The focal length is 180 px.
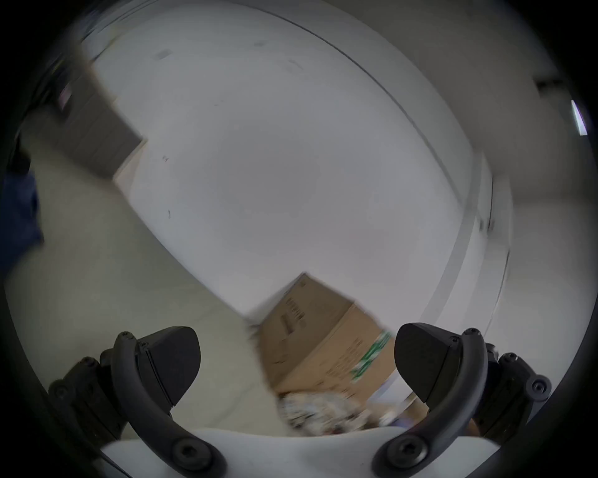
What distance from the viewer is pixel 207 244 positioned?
1010mm

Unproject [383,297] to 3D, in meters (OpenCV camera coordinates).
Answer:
(0.742, 0.509, 1.393)

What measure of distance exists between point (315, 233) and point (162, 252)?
3.251ft

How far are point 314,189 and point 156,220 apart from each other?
1096 millimetres

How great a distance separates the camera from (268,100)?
3.599ft

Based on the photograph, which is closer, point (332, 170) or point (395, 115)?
point (332, 170)

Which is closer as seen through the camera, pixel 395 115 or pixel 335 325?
pixel 335 325

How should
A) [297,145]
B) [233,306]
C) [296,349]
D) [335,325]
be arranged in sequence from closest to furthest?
[335,325] → [296,349] → [233,306] → [297,145]

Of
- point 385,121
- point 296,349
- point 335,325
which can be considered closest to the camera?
point 335,325

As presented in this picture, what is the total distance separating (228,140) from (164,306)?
107.0cm

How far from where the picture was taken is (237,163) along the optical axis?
1.054 m

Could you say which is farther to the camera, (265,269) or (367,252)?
(367,252)

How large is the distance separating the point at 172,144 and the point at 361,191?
1.461m

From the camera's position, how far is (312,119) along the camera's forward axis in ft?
3.931

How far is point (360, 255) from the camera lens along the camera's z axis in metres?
1.309

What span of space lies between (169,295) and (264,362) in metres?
0.525

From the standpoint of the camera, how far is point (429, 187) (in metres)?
1.580

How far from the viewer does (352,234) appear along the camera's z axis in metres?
1.286

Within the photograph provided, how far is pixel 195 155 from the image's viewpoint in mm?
969

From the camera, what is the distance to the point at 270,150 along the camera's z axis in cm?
111.4

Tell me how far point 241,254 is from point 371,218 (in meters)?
1.005

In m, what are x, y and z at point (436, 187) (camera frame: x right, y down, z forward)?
(1.623, -0.619, 1.625)

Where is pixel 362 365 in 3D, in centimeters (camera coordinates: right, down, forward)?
(27.0, 54.3, 60.5)
